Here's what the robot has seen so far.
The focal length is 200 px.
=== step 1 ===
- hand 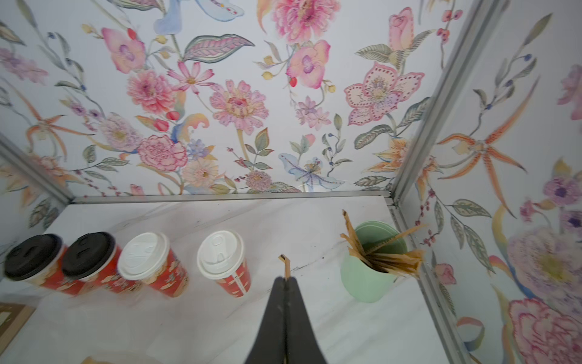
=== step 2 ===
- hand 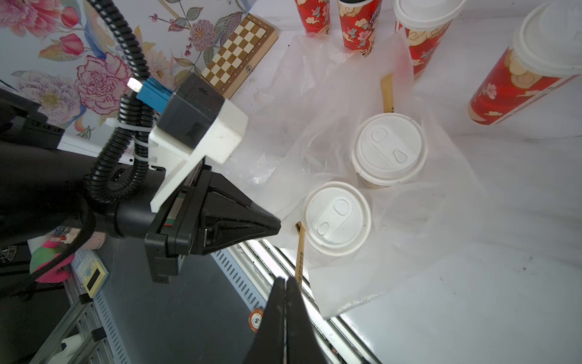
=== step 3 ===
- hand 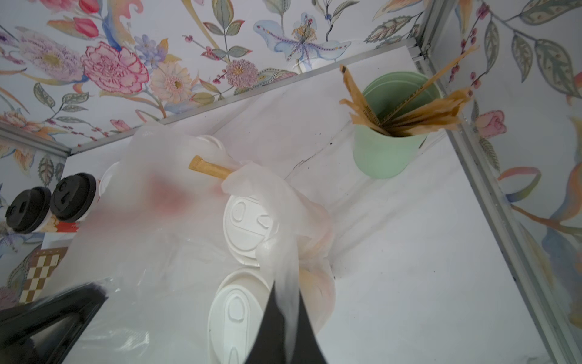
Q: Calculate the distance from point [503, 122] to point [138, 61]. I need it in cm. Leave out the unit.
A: 77.4
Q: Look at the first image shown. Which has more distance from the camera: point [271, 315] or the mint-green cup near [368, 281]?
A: mint-green cup near [368, 281]
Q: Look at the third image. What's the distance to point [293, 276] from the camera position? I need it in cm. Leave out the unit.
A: 9.1
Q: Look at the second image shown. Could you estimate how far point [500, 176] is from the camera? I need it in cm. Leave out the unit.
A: 34.9
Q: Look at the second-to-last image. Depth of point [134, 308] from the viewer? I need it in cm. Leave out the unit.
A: 54.5
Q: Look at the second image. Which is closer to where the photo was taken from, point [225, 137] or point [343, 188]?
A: point [225, 137]
